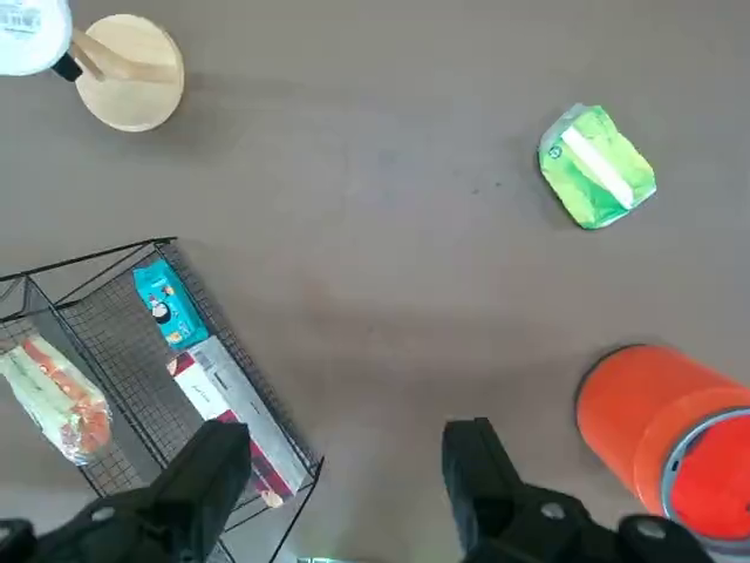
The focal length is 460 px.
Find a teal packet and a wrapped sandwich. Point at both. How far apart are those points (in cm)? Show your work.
Teal packet: pixel (164, 306), depth ~ 61.2 cm
Wrapped sandwich: pixel (53, 400), depth ~ 46.4 cm
Gap in the image plane ~ 10.1 cm
Depth gap = 61.2 - 46.4 = 14.8 cm
Distance = sqrt(gap in the image plane**2 + depth gap**2) = sqrt(10.1**2 + 14.8**2) = 17.9 cm
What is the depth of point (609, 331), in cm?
64.1
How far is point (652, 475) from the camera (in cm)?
46.8
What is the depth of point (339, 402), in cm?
67.4
